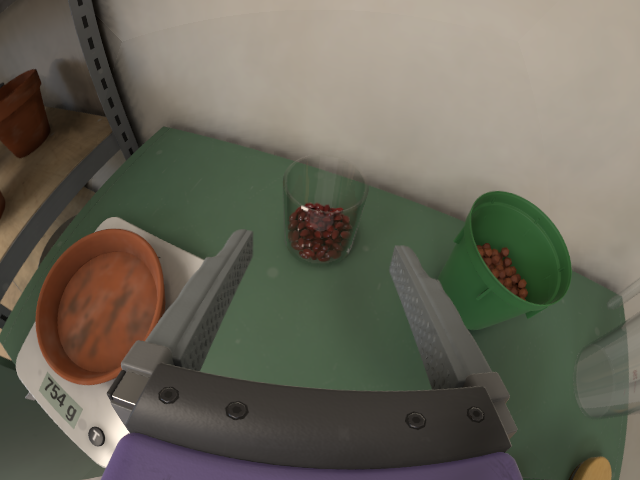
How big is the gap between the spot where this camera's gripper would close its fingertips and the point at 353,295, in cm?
11.7

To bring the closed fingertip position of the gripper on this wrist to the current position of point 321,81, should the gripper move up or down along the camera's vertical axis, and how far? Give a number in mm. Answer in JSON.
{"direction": "up", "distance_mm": 172}

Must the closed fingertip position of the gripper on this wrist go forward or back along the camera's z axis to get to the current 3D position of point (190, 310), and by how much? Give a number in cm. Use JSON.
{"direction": "back", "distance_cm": 7.7}

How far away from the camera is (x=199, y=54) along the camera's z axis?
0.29 meters

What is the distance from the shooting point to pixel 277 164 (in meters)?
0.36

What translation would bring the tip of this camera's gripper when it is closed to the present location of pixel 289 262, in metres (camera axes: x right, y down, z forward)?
(-0.032, 0.016, 0.118)

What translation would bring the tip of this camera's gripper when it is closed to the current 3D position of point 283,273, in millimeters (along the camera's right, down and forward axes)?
(-37, 26, 110)

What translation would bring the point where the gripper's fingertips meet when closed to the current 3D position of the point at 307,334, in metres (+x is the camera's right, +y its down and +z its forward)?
(-0.013, 0.076, 0.079)

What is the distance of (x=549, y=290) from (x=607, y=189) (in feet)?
0.53

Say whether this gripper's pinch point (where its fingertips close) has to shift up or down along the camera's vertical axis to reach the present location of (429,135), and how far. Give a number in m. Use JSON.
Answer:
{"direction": "up", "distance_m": 0.116}

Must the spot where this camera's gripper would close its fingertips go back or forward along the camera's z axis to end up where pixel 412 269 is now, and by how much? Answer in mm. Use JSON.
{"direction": "back", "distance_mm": 29}

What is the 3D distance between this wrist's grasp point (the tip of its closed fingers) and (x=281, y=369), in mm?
123

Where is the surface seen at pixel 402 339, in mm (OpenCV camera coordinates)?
(75, 91, 250)

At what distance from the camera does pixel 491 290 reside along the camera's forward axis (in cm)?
18.4

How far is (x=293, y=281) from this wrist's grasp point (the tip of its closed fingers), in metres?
0.12

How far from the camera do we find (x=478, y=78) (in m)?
0.21

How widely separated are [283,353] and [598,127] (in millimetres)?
368

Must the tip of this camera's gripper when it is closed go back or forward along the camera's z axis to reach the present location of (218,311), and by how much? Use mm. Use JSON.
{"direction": "back", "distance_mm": 60}

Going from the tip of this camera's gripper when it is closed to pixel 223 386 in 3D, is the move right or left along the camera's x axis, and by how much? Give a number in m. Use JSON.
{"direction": "left", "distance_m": 0.023}

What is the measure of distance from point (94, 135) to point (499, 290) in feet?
2.00
